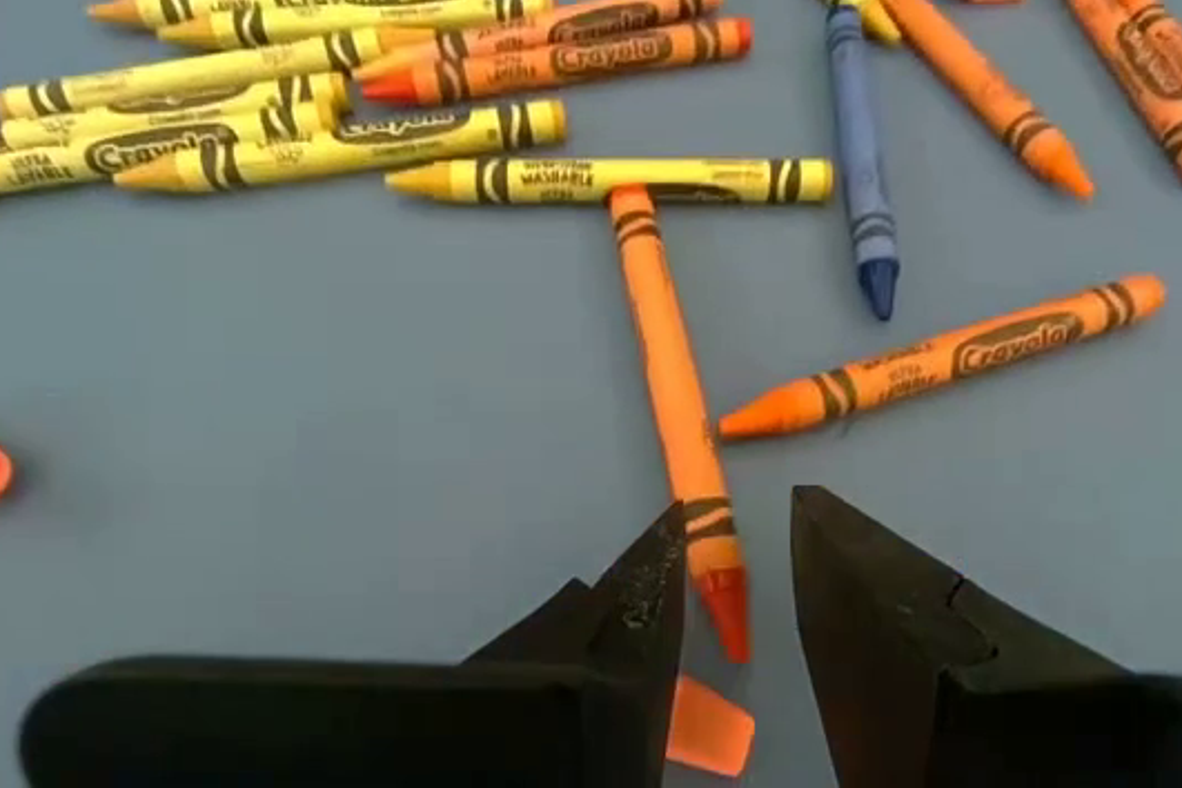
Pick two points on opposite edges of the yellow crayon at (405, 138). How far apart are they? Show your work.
True span ≈ 9.1 cm
Edges: (116, 181), (563, 116)
Apparent span = √((563 − 116)² + (181 − 116)²) = 452 px
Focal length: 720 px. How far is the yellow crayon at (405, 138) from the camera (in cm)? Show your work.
Depth = focal length × true span / apparent span = 720 × 9.1 / 452 = 14.5 cm
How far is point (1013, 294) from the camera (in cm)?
14.4
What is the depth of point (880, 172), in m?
0.151
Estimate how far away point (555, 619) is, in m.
0.065
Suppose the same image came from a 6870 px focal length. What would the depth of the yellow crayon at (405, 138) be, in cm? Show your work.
Depth = focal length × true span / apparent span = 6870 × 9.1 / 452 = 138.3 cm
